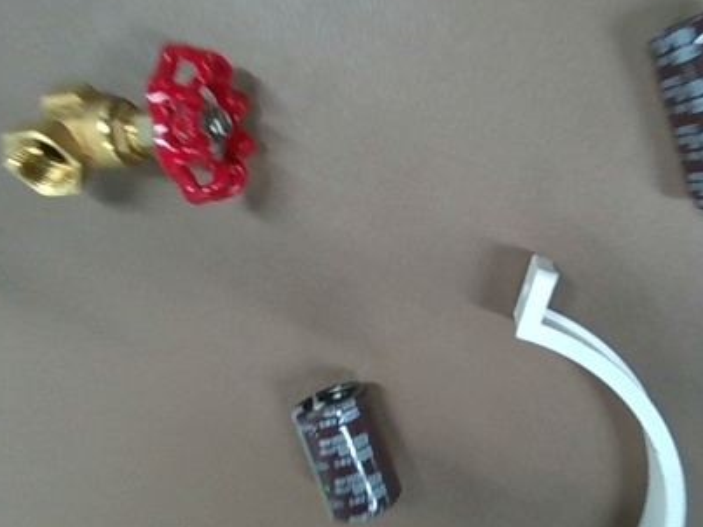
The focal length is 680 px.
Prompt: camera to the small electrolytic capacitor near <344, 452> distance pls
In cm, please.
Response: Roughly 25 centimetres.

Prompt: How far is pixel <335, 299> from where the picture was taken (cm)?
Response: Roughly 27 centimetres.

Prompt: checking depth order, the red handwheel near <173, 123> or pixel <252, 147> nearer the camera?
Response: The red handwheel near <173, 123>.

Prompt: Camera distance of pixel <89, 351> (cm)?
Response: Roughly 29 centimetres.

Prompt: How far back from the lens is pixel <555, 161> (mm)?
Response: Roughly 242 millimetres.

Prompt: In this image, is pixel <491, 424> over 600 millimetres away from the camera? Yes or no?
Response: No.

